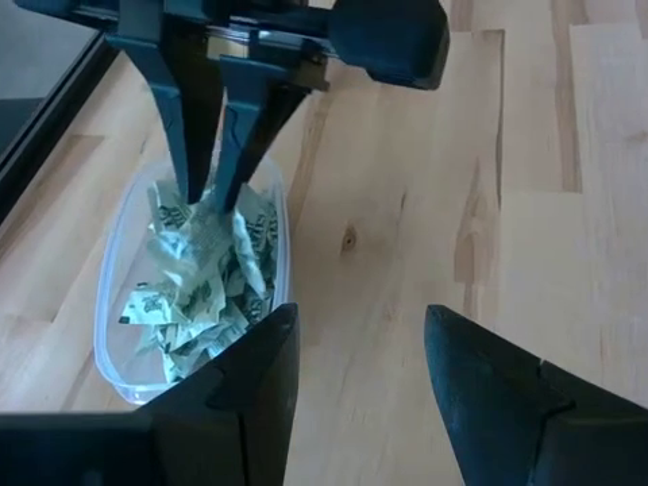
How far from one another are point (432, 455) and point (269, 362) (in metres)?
0.15

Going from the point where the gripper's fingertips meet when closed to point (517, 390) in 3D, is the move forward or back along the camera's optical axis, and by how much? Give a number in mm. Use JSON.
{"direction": "back", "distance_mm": 45}

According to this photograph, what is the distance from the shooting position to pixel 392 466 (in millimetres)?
193

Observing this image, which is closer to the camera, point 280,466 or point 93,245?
point 280,466

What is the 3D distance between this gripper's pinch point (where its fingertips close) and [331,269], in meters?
0.14

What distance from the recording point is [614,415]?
0.06 metres

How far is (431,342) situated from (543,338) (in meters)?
0.14

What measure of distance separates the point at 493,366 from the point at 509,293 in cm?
16.5

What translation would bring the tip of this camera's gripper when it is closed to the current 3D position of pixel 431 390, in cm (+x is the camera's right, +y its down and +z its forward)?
(4.1, 5.0, 9.7)

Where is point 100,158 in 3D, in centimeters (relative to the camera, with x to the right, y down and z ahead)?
(-18.0, -6.8, 35.0)

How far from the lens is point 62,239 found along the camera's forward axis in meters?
0.31

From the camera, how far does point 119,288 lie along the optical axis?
27.8 cm

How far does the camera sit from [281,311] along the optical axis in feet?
0.33

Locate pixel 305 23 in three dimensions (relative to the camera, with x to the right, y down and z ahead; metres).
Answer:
(-0.007, -0.084, 0.167)

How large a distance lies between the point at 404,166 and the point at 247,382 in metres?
0.23

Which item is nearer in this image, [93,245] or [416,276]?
[416,276]

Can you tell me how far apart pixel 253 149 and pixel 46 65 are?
2.59 metres

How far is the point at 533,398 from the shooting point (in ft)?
0.20

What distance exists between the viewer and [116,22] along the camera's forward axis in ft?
0.68

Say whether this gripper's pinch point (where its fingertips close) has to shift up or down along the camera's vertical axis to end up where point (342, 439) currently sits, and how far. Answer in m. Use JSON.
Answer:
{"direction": "down", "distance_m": 0.072}

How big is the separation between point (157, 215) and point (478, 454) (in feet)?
0.68

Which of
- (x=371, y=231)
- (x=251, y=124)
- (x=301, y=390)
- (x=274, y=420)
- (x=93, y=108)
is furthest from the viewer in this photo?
(x=93, y=108)

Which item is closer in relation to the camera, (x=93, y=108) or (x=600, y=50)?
(x=600, y=50)

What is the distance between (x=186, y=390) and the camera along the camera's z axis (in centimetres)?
6.4

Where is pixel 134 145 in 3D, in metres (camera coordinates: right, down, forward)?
(-0.152, -0.079, 0.351)

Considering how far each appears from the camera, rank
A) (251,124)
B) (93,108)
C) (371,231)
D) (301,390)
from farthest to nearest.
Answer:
(93,108), (371,231), (301,390), (251,124)

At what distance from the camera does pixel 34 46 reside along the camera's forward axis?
2.36 meters
